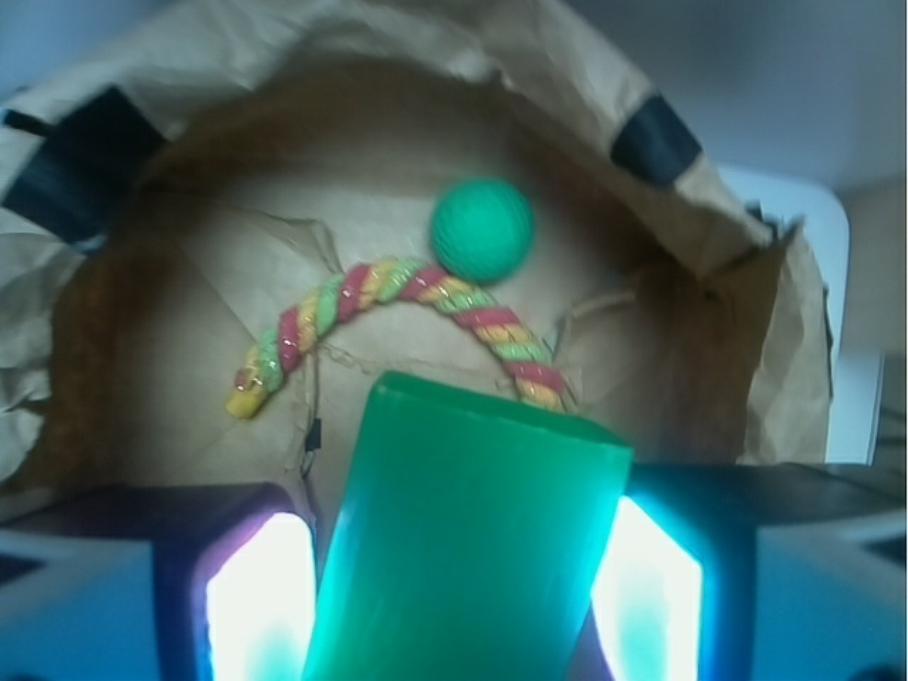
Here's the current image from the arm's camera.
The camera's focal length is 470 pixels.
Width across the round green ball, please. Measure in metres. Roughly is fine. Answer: For the round green ball, the width is 0.04m.
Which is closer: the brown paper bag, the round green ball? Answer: Between the brown paper bag and the round green ball, the lens is nearest to the brown paper bag.
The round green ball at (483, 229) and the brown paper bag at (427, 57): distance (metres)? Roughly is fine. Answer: The brown paper bag lies at a distance from the round green ball of about 0.07m.
